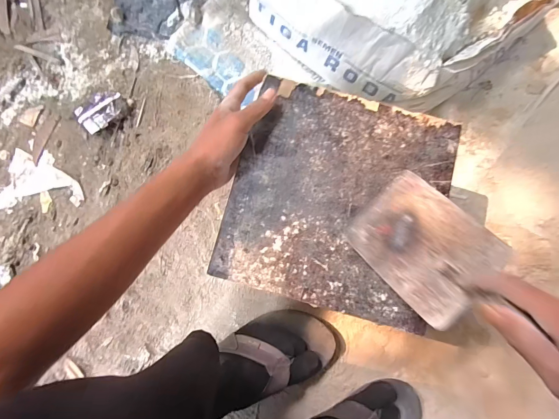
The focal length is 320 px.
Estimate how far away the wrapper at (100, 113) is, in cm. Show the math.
Edge pixels: (80, 124), (120, 94)
Real size ≈ 8.7 cm
Size in the image = √((120 - 80)² + (124 - 94)²) = 50 px
Depth = focal length · real size / size in the image = 320 · 8.7 / 50 = 55.7 cm
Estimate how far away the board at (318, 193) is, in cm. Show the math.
Edge pixels: (207, 268), (427, 328)
Real size ≈ 25.9 cm
Size in the image = √((427 - 207)² + (328 - 268)²) = 228 px
Depth = focal length · real size / size in the image = 320 · 25.9 / 228 = 36.4 cm
